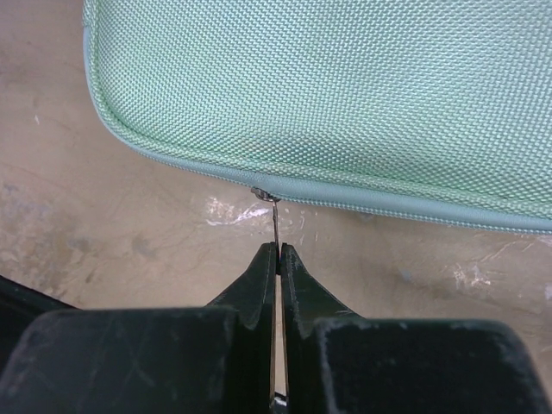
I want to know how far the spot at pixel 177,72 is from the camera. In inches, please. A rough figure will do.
That's 5 in.
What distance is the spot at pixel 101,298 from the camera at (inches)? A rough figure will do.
The depth is 11 in.
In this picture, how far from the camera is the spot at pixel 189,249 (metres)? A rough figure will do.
0.24 m, roughly.
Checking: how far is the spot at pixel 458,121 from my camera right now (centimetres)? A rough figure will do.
That's 10 cm.
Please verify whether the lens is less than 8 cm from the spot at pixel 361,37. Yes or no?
No.
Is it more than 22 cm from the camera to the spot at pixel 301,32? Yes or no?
No.
